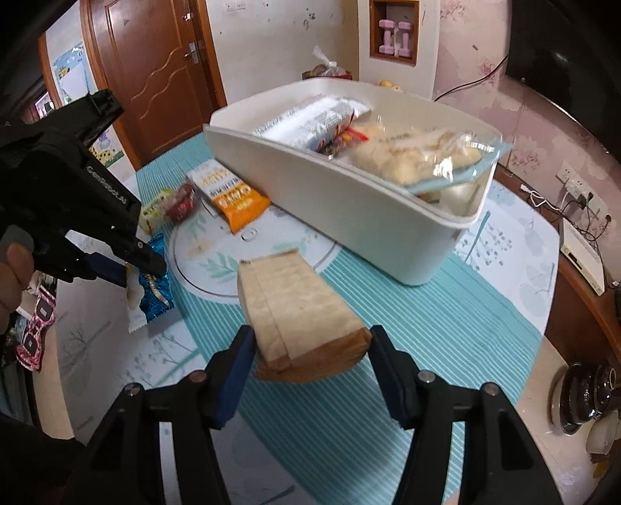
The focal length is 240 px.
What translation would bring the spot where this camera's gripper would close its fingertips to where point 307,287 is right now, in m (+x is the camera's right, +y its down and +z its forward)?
(-0.003, -0.025, 0.010)

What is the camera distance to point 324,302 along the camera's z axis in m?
0.129

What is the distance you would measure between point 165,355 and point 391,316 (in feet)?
0.628

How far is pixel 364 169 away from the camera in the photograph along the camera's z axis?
201mm

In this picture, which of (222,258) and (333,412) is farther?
(222,258)

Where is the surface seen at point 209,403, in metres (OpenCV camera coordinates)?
(-0.034, 0.046, 0.066)

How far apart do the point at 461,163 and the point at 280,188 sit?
16.3cm

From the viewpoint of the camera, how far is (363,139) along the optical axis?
0.260m

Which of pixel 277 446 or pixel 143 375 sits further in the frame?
pixel 143 375

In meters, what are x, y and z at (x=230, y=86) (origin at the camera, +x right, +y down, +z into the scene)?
(-0.690, -1.558, 1.510)

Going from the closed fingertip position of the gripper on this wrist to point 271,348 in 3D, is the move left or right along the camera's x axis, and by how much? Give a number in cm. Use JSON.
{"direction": "left", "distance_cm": 2.0}

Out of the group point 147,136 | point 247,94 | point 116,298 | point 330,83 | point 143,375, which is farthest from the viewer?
point 247,94

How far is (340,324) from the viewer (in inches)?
4.55

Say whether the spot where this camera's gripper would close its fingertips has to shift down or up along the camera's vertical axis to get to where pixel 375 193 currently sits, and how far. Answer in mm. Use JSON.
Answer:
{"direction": "up", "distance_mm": 82}

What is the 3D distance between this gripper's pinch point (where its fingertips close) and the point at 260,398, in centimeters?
6.9

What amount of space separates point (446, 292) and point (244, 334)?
166 mm

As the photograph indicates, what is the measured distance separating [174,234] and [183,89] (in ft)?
6.730

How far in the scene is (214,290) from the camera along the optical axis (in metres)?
0.201

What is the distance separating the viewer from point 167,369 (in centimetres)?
16.1

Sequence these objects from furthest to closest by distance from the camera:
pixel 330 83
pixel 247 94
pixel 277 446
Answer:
pixel 247 94 → pixel 330 83 → pixel 277 446

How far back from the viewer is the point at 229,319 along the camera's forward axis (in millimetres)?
185

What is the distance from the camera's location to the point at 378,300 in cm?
18.5

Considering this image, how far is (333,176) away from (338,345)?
0.108 metres

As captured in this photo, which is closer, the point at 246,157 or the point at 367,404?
the point at 367,404

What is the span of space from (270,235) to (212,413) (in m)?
0.188

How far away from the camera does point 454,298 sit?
17.7 centimetres

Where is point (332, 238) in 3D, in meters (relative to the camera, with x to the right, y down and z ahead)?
(0.020, -0.027, 0.219)
